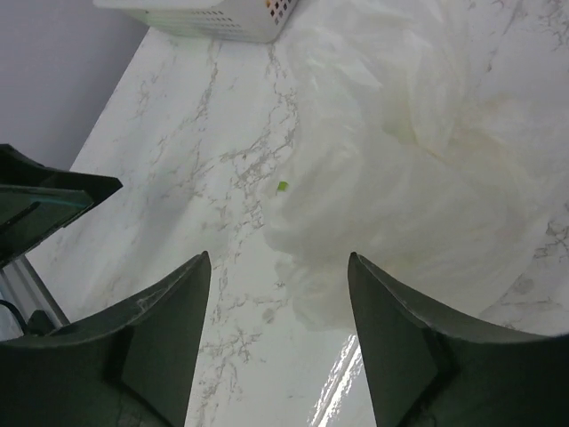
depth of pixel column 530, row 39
About 270 millimeters.
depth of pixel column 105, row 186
About 357 millimeters.
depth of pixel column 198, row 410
About 320 millimeters.
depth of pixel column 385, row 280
About 111 millimeters.
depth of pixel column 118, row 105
About 598 millimeters.
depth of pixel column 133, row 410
About 75 millimeters.
